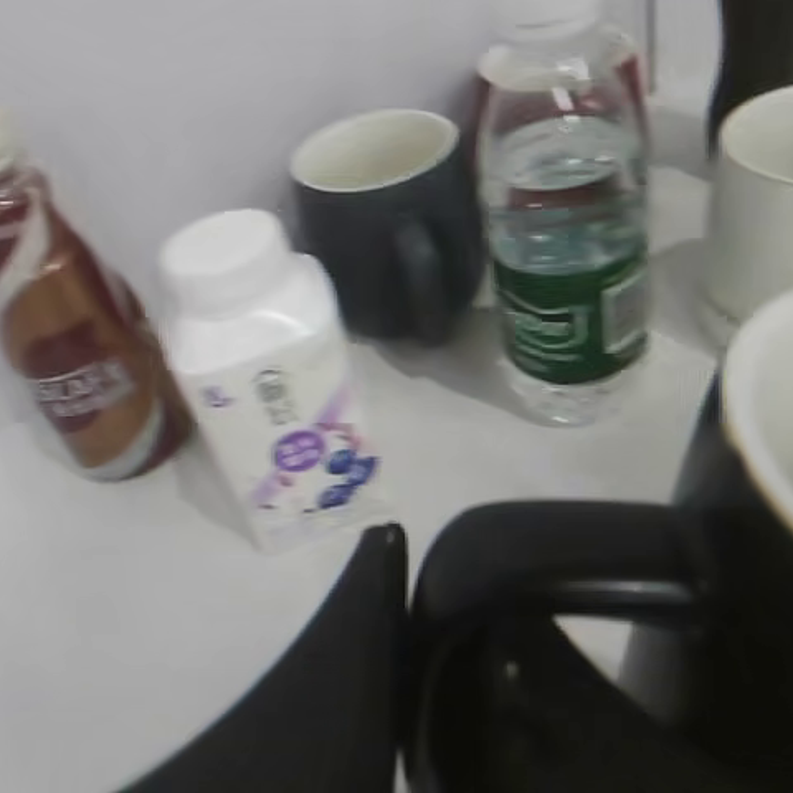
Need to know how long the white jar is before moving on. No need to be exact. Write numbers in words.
thirteen centimetres

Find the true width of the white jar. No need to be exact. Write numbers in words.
five centimetres

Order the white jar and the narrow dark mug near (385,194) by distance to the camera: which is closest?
the white jar

